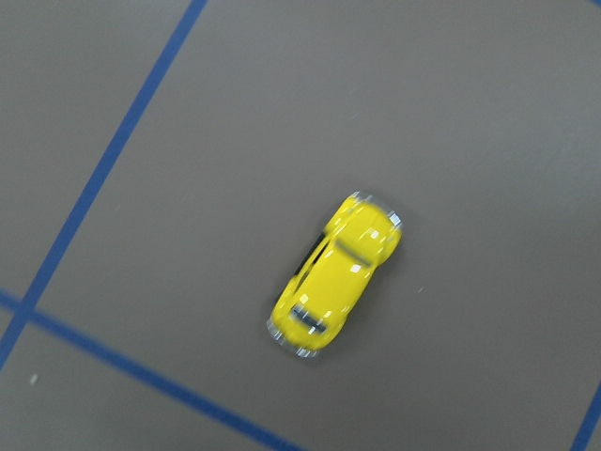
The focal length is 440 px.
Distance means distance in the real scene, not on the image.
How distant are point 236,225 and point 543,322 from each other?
0.789ft

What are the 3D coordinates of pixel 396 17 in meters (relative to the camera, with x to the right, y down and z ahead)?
(0.073, -0.159, 0.329)

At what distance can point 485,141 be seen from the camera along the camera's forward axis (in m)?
0.330

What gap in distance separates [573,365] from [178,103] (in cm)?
35.2

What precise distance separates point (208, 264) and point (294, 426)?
0.131m

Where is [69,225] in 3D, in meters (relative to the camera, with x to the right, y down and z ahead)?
(-0.164, -0.001, 0.310)

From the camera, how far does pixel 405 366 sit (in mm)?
319

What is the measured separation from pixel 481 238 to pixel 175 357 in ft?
0.789

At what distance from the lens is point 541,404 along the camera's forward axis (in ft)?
1.061

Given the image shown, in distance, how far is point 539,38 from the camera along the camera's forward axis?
33.3 centimetres

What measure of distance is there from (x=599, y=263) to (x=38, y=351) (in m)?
0.416

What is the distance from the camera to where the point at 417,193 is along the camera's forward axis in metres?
0.325

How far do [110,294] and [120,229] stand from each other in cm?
4.7

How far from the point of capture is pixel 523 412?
12.70 inches

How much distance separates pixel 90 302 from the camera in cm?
30.8

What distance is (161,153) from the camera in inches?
12.43

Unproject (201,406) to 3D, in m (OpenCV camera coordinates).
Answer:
(-0.070, 0.127, 0.310)

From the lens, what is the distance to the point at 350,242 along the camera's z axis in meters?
0.298
